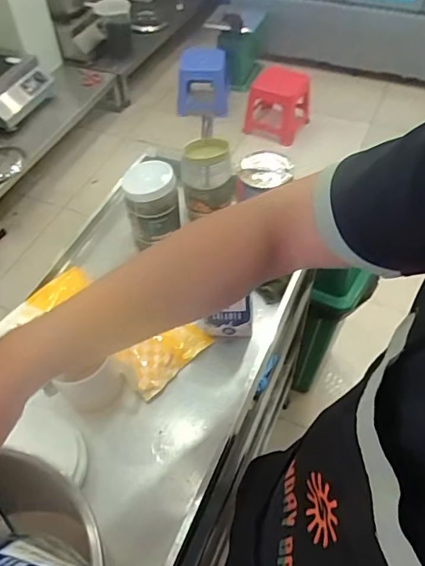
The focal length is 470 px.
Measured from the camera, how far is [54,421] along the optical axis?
0.612 m

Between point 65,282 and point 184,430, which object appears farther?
point 65,282

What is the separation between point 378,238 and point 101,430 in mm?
474

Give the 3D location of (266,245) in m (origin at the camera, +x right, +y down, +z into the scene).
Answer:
(0.044, -0.030, 0.386)

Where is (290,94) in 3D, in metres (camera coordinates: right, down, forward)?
(0.420, -1.023, 2.602)

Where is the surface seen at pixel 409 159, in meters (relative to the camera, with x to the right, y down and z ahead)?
(0.130, -0.082, 0.316)

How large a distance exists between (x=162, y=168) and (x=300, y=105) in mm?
2006

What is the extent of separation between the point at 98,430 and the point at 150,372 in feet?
0.351

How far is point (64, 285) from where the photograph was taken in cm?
77.9

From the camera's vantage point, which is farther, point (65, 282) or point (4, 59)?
point (4, 59)

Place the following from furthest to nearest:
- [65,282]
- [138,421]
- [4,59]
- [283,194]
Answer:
[4,59], [65,282], [138,421], [283,194]

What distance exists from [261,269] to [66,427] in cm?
38.7

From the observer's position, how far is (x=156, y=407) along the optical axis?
2.157 feet

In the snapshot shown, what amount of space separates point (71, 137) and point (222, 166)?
201.0cm

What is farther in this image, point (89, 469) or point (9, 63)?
point (9, 63)

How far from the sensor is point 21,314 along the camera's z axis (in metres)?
0.731

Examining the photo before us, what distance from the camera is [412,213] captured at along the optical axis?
309 mm

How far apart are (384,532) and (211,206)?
0.700 m

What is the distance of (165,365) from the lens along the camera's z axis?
2.243 feet

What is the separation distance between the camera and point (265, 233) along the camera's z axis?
38.4cm

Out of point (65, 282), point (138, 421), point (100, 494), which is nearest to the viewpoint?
point (100, 494)

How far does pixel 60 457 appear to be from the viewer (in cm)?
59.0

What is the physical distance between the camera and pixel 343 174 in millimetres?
350
